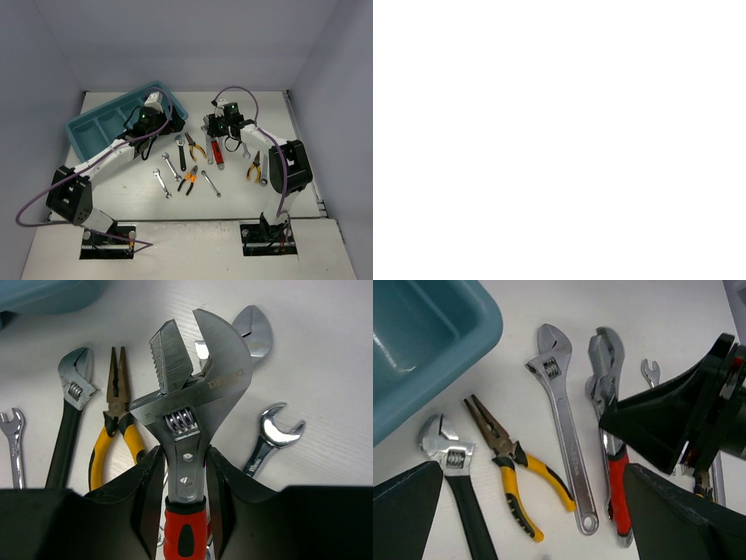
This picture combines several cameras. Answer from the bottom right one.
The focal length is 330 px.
Estimate how far from the lens the long silver adjustable wrench seen at (x=565, y=435) is. I need it in cm. Return JSON.
=> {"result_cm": 37.7}
More than 17 cm between the camera and the yellow pliers seen at (x=514, y=477)? Return JSON.
=> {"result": true}
How far does the surface at (x=666, y=544) lie from the point of view of this shot, in cm? Return JSON.
=> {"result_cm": 10.1}
which is nearer, the surface at (x=412, y=486) or the black-handled wrench seen at (x=468, y=511)
Return JSON.
=> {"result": "surface at (x=412, y=486)"}
Estimate how far the yellow pliers seen at (x=514, y=477) lies from the surface at (x=412, y=486) in the physical scene. I need it in cm. Return JSON.
=> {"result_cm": 21.2}
Say how far the long silver adjustable wrench seen at (x=565, y=435) is from the surface at (x=388, y=293). I need it in cm. Return JSON.
=> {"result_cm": 22.1}
What distance separates the surface at (x=654, y=318) from the camera, in cm? Return JSON.
=> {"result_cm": 51.2}
Which would the camera see as farther away: the surface at (x=438, y=552) or the surface at (x=519, y=530)? Return JSON.
=> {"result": "surface at (x=519, y=530)"}
